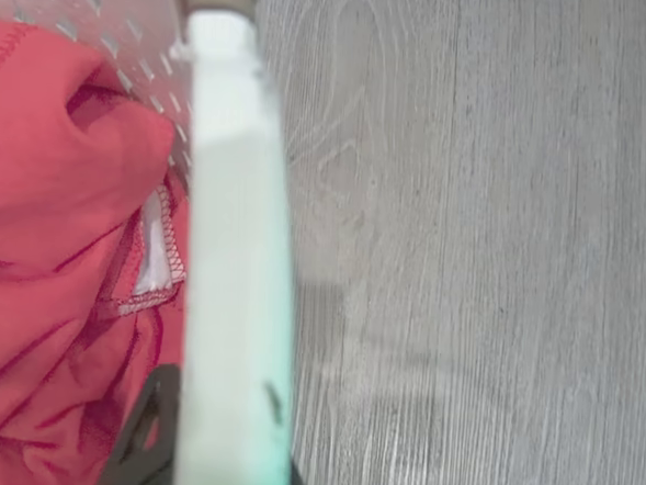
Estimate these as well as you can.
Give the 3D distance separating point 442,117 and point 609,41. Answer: 0.131 m
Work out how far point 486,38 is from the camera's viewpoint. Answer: 0.426 m
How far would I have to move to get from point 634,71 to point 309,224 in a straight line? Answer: 0.249 m
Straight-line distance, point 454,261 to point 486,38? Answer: 0.161 m
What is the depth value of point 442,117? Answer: 0.409 m
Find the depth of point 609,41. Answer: 0.438 m
